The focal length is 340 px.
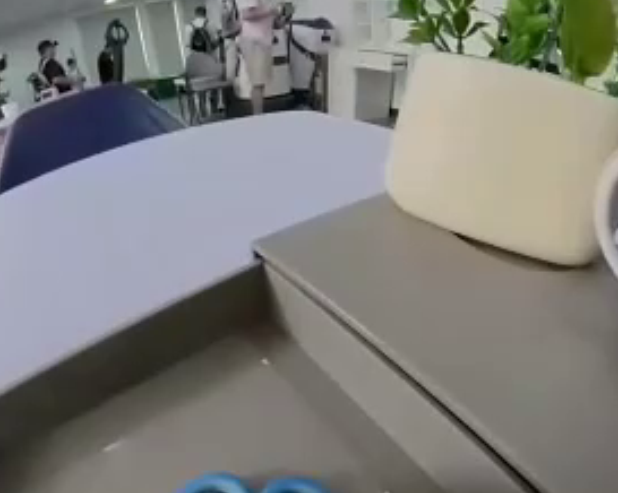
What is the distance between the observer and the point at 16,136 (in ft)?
1.831

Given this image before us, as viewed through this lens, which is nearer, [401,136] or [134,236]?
[401,136]

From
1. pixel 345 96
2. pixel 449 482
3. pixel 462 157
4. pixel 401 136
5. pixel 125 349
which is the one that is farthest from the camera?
pixel 345 96

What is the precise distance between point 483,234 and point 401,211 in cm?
4.3

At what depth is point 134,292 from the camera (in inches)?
7.69

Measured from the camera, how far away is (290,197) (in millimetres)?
310

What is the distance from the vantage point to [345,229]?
167 mm

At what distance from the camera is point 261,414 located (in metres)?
0.125

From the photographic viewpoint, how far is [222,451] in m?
0.111

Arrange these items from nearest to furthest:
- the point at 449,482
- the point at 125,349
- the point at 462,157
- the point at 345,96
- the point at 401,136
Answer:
the point at 449,482
the point at 125,349
the point at 462,157
the point at 401,136
the point at 345,96

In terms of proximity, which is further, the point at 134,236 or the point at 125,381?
the point at 134,236

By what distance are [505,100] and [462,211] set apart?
0.050m

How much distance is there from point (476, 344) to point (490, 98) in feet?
0.320

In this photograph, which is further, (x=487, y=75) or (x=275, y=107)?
(x=275, y=107)

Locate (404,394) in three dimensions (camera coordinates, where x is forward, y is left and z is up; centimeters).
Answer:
(10.4, -3.2, -4.7)

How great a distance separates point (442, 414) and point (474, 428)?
1.1cm

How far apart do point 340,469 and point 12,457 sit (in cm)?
14.3

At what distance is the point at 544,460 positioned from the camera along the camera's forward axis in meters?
0.072

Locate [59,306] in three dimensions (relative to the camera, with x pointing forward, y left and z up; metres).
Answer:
(0.186, 0.160, -0.031)

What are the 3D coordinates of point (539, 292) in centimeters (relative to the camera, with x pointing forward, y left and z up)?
(13.0, -9.5, -1.4)

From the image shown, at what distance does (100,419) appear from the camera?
0.117 m

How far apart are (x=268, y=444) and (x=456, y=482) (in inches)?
2.73

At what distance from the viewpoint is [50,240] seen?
26.4 centimetres
